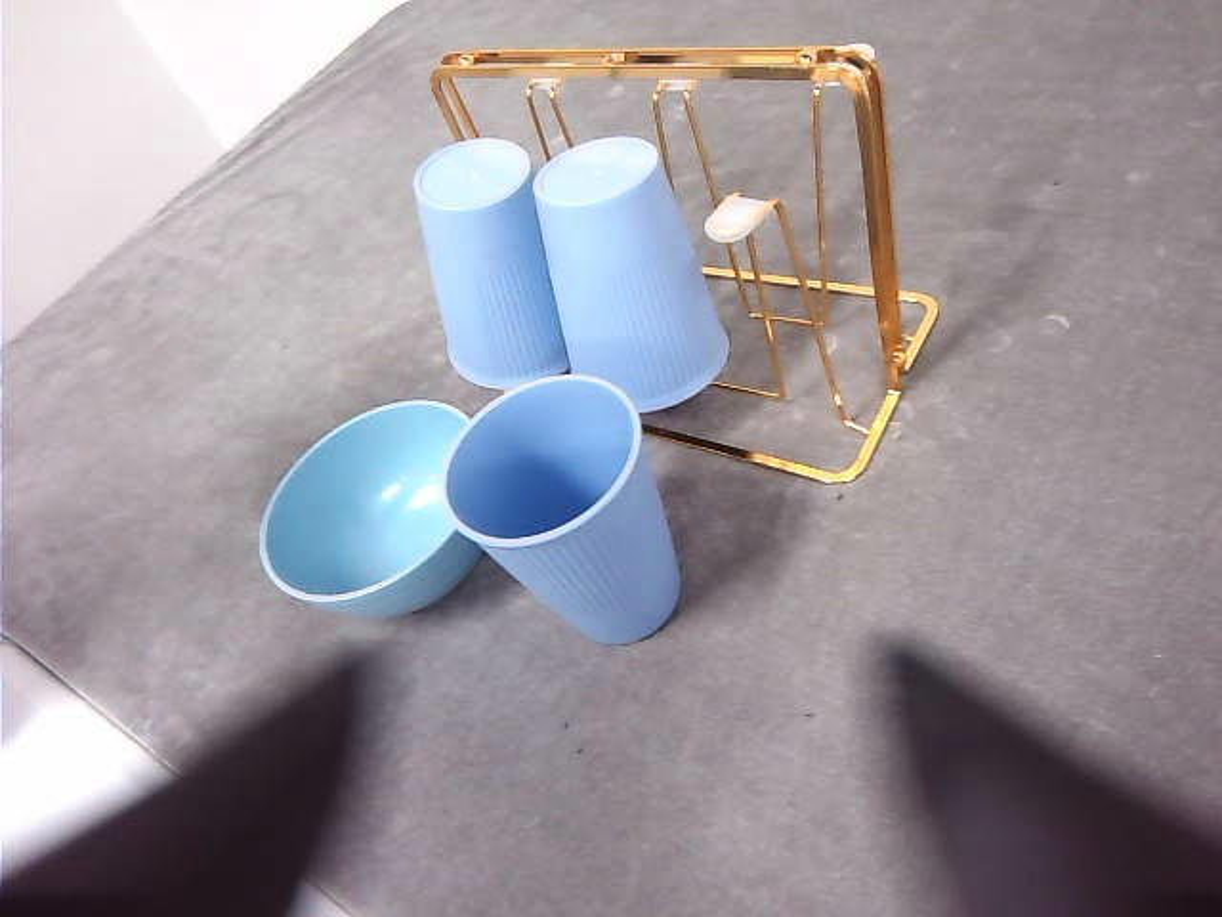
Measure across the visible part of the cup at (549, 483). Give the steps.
Physical size: about 11.4 cm
Opposite edges: (523, 386), (591, 637)
Apparent size = sqrt((591 - 523)^2 + (637 - 386)^2) = 260 px
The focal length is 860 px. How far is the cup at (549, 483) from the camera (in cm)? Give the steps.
Distance = focal length * physical size / apparent size = 860 * 11.4 / 260 = 37.7 cm
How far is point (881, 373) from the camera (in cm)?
44.0
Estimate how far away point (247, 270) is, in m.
0.722
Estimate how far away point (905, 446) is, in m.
0.408
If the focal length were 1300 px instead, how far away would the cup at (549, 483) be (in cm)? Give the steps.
Distance = focal length * physical size / apparent size = 1300 * 11.4 / 260 = 57.0 cm
